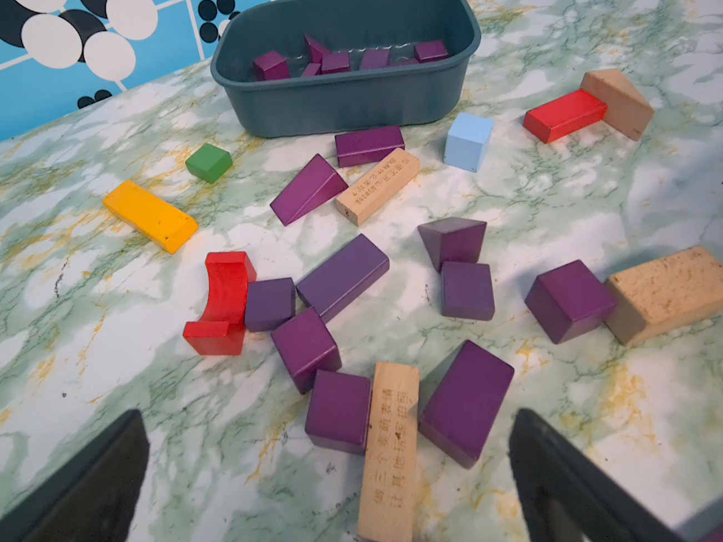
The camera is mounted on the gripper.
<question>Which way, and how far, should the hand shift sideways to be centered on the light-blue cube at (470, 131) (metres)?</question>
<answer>Right by 0.121m.</answer>
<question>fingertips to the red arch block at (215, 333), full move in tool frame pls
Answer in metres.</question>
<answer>Left by 0.063m, down by 0.071m, forward by 0.107m.</answer>
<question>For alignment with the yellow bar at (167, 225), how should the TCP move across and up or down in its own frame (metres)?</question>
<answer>Left by 0.123m, down by 0.053m.</answer>
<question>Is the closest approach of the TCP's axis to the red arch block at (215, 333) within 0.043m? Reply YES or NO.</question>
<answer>NO.</answer>
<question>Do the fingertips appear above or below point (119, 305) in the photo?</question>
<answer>Below.</answer>
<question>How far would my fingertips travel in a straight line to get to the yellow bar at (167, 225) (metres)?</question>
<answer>~0.244m.</answer>
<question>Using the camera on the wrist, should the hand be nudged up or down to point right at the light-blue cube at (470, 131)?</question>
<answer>Up.</answer>
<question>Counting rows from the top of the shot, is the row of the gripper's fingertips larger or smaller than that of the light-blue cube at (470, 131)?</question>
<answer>Larger.</answer>
